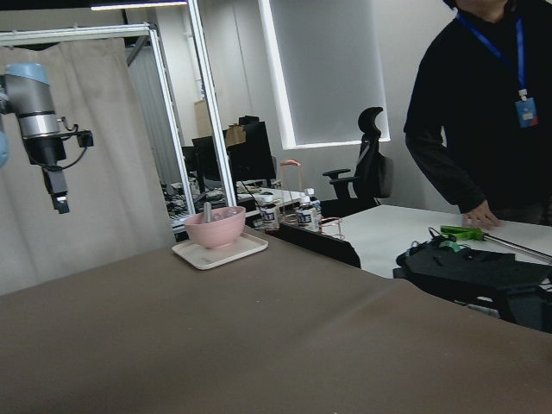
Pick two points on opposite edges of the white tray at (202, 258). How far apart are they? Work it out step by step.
True span ≈ 26.8 cm
Edge pixels: (182, 257), (267, 245)
Span in the image = sqrt((267 - 182)^2 + (257 - 245)^2) = 86 px
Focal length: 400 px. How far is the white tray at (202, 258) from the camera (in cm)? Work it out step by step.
Distance from the camera = focal length * true span / span in the image = 400 * 26.8 / 86 = 124.7 cm
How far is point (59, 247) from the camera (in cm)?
176.9
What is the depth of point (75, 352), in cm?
74.4
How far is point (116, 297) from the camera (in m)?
0.984
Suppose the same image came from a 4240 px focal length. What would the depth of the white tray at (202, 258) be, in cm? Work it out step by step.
Distance from the camera = focal length * true span / span in the image = 4240 * 26.8 / 86 = 1321.3 cm
